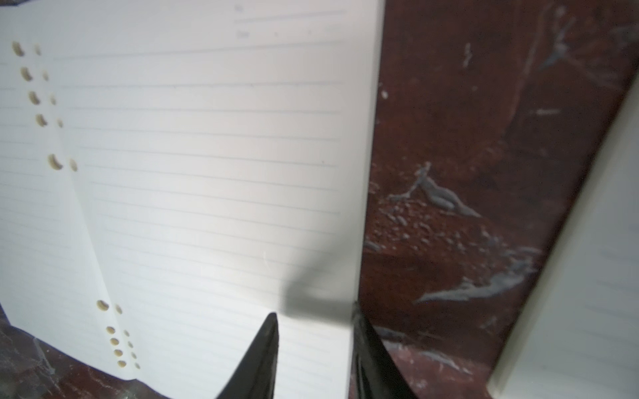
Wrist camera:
Is the gripper going to be short of the page at pixel [52, 284] even after moving 2 cm in the direction it points?
(1) Yes
(2) No
1
Compute the distance along the gripper's forward axis from the finger tips to the notebook at pixel [187, 117].
(1) 1 cm
(2) 2 cm
(3) 4 cm
2
How far left/right must the TCP travel to sit in line with the notebook at pixel [187, 117]?
(1) 5 cm right
(2) 5 cm left
2
How far do I need to slide sideways to line up with the page at pixel [52, 284]?
(1) 18 cm right
(2) 18 cm left
2
